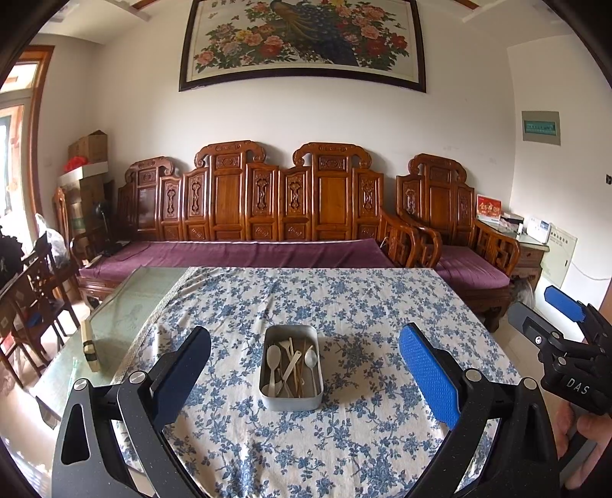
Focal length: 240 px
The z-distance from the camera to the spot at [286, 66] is 118.3 cm.
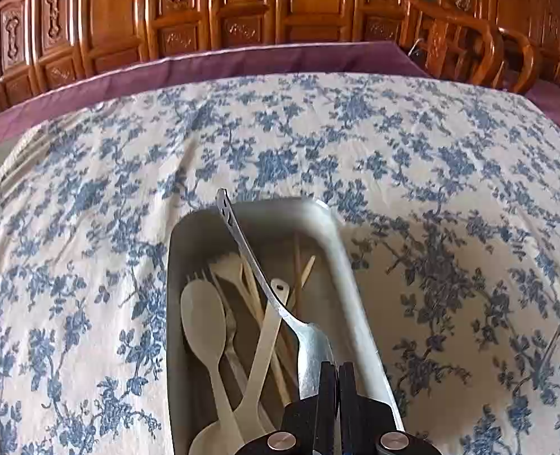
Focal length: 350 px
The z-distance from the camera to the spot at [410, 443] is 6.6 cm.
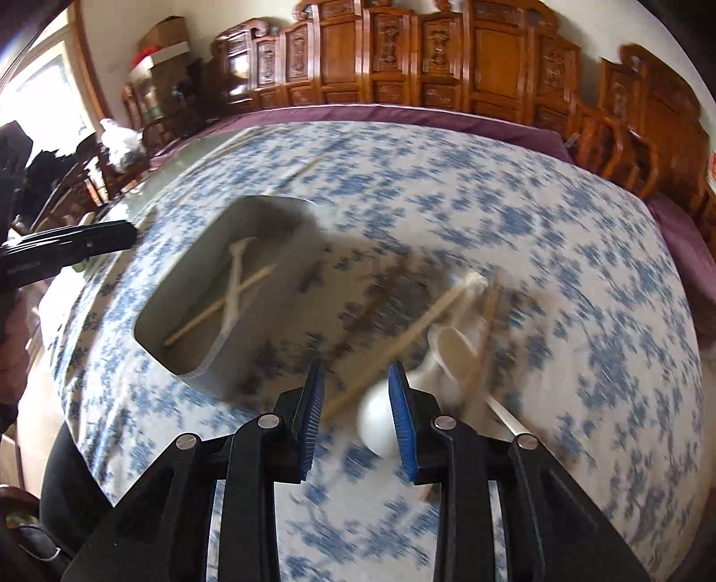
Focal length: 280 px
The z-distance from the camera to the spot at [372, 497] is 15.6 cm.
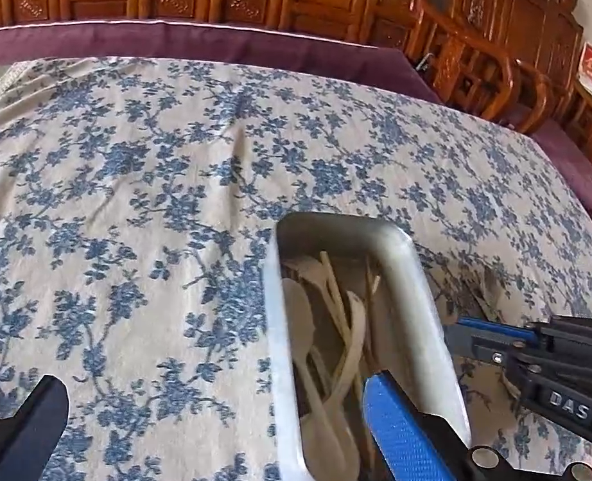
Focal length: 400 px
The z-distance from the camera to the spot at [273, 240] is 28.1 cm.
